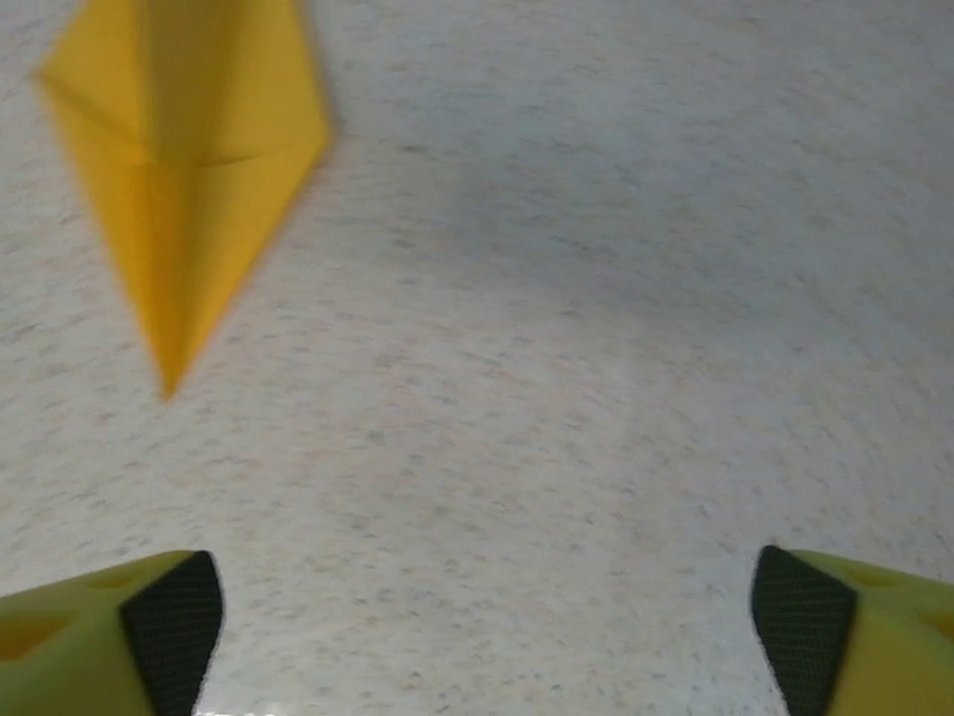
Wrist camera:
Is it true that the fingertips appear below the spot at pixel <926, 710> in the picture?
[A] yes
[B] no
[B]

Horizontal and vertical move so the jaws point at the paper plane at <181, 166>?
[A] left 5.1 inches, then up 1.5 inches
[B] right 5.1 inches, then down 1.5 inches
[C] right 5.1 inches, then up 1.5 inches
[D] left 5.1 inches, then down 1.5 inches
[A]

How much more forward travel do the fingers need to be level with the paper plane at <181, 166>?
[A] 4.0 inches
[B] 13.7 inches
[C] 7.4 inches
[C]

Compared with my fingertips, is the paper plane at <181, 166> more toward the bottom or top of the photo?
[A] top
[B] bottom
[A]

